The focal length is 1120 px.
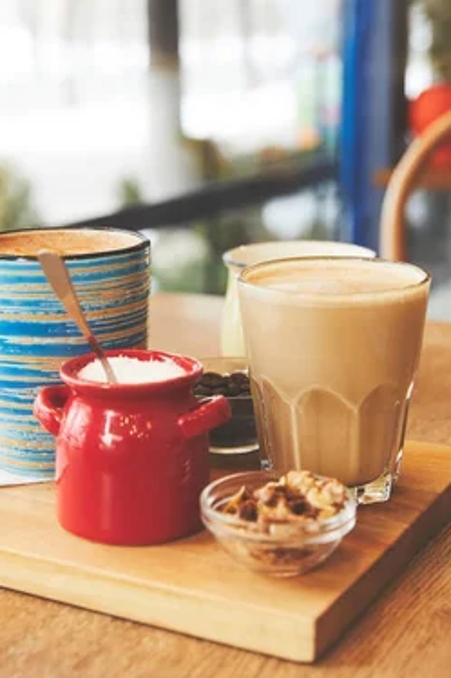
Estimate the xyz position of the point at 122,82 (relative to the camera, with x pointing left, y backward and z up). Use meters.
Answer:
(0.24, -2.58, 0.60)

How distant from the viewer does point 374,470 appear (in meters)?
0.71

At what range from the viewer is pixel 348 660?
560mm

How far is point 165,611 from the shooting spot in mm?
588

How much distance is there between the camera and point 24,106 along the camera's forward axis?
2.33 metres

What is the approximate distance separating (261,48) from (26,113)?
1.00m

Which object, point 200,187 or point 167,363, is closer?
point 167,363

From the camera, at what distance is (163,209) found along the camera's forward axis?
8.99 feet

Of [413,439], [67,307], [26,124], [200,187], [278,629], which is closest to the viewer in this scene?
[278,629]

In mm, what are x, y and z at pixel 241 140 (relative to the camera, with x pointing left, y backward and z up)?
(-45, -3058, 547)

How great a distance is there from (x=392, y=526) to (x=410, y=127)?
2.91 metres

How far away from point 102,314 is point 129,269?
4cm

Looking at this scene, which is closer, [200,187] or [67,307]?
[67,307]

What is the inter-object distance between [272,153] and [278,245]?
234cm

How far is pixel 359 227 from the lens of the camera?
353 cm

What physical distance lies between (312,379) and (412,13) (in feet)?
9.66

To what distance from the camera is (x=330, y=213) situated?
3.57 m

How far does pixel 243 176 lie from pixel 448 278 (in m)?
1.33

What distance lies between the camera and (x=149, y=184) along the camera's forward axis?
2.71m

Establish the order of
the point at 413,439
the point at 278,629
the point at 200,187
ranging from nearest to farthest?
1. the point at 278,629
2. the point at 413,439
3. the point at 200,187

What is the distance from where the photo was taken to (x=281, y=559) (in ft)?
1.94

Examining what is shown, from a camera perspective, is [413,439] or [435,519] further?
[413,439]

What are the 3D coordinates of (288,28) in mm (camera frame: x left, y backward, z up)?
(-187, -3230, 909)
